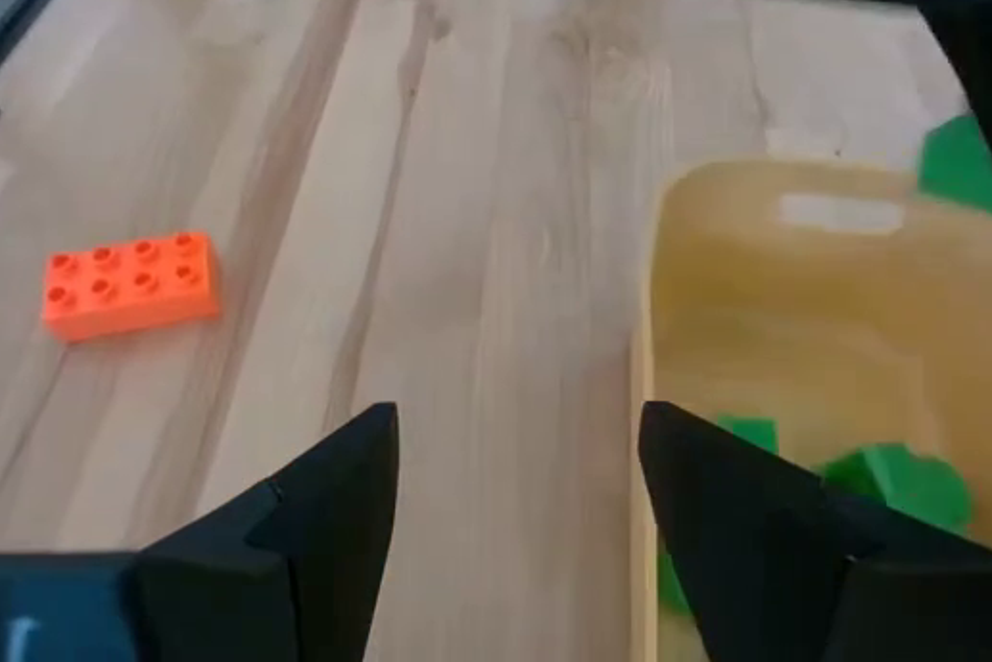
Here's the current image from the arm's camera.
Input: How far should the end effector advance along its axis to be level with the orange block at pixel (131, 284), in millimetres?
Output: Approximately 129 millimetres.
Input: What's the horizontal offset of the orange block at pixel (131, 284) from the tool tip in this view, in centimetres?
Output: 13.6 centimetres left.
